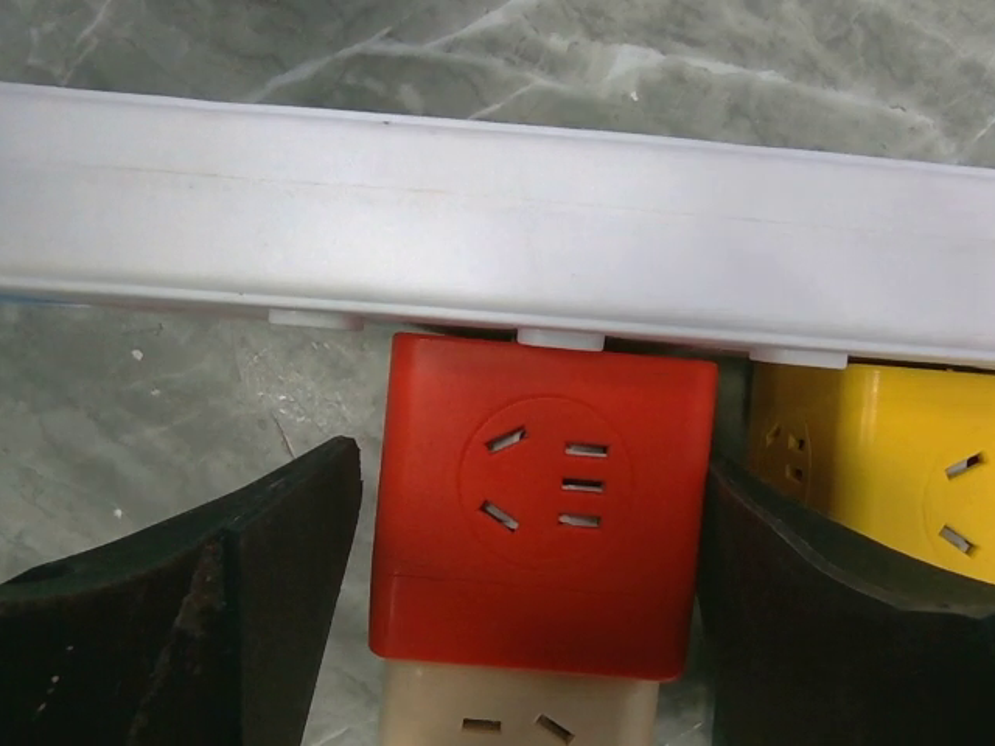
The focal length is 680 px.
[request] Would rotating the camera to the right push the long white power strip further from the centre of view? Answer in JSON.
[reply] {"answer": "yes"}
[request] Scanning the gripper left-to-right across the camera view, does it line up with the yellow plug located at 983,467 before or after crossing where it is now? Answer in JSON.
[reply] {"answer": "after"}
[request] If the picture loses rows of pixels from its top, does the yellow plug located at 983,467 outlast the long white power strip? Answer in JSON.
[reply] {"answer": "yes"}
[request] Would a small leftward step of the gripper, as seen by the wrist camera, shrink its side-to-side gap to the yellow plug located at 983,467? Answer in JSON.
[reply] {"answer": "no"}
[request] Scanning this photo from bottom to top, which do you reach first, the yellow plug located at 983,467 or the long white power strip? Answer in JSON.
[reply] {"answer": "the yellow plug"}
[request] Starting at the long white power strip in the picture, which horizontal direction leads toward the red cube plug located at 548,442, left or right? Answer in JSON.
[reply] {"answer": "right"}
